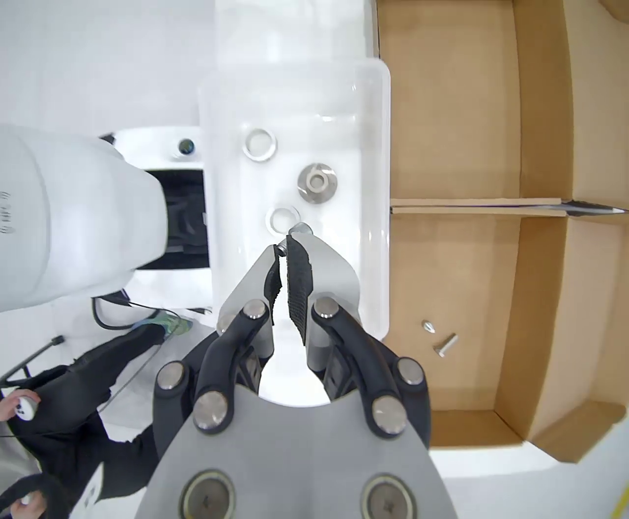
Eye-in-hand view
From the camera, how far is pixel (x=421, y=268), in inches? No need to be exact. 13 inches.
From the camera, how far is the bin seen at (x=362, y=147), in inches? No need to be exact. 13 inches.
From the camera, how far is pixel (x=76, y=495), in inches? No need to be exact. 26 inches.
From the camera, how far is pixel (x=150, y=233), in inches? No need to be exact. 15 inches.
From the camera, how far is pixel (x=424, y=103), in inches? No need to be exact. 12 inches.
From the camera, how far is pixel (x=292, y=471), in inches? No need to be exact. 2 inches.
